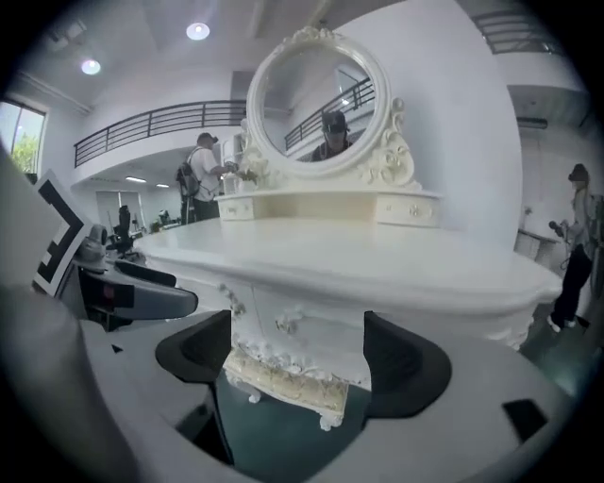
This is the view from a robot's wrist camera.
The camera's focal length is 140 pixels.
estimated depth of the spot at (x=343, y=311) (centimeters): 11.9
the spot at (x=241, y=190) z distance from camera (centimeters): 48.1
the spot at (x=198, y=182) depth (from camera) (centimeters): 148.6
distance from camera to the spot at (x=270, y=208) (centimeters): 50.8
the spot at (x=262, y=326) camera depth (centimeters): 17.6
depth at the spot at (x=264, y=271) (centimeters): 12.5
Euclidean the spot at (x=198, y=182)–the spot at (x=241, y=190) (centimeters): 155.3
